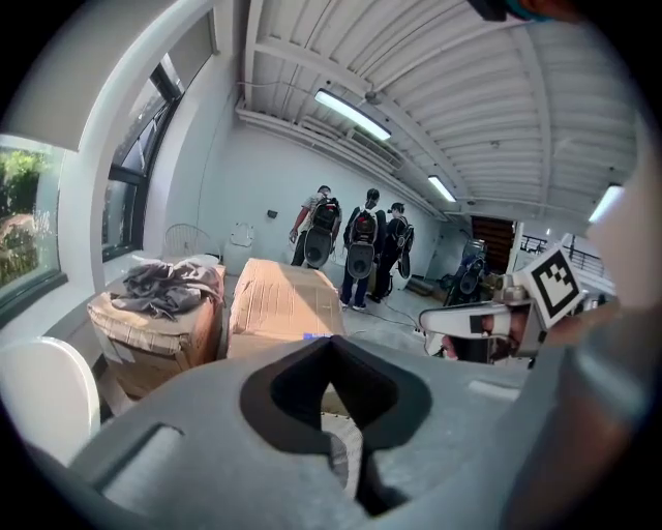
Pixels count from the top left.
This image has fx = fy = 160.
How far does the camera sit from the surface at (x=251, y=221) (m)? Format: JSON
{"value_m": 2.66}
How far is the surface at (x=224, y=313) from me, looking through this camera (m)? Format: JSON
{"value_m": 1.33}
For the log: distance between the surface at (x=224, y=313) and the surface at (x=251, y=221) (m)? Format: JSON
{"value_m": 1.88}
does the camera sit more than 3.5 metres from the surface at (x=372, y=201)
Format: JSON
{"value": false}
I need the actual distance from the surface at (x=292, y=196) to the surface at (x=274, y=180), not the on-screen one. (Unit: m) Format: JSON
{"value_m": 0.44}
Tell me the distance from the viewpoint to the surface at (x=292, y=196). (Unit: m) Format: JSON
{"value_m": 2.86}
